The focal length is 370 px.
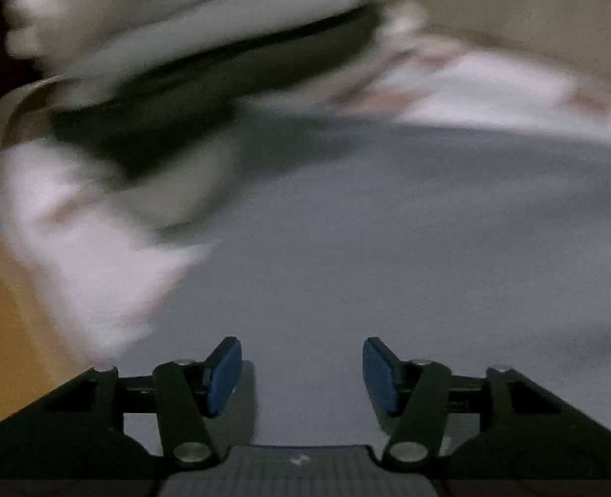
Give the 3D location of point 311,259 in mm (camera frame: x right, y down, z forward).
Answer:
(4, 6, 222)

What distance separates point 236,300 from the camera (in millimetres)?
216

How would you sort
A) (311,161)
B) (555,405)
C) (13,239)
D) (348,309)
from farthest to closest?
(13,239) → (311,161) → (348,309) → (555,405)

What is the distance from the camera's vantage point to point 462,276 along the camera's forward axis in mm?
186

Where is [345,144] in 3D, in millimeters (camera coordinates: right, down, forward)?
(30, -79, 272)

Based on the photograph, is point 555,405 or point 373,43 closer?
point 555,405

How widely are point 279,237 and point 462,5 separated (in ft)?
1.386

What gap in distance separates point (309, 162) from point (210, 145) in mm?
77

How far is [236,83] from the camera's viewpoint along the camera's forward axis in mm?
259

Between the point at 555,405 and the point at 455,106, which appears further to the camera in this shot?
the point at 455,106

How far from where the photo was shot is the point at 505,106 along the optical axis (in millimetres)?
312

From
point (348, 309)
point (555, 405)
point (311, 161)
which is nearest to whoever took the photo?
point (555, 405)

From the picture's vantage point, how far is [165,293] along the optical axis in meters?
0.235

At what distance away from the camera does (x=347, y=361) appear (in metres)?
0.174

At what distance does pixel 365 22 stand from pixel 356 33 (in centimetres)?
2.0

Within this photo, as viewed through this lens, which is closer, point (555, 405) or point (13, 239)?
point (555, 405)

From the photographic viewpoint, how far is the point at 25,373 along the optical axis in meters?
0.221

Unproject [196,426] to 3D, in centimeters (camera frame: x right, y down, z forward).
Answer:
(-2.3, 3.7, 6.8)

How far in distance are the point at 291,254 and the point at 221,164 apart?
106 mm

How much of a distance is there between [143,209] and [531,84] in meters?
0.422

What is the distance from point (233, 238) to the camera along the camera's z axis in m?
0.252

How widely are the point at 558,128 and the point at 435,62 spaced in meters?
0.184

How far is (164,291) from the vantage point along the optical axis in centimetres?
23.6
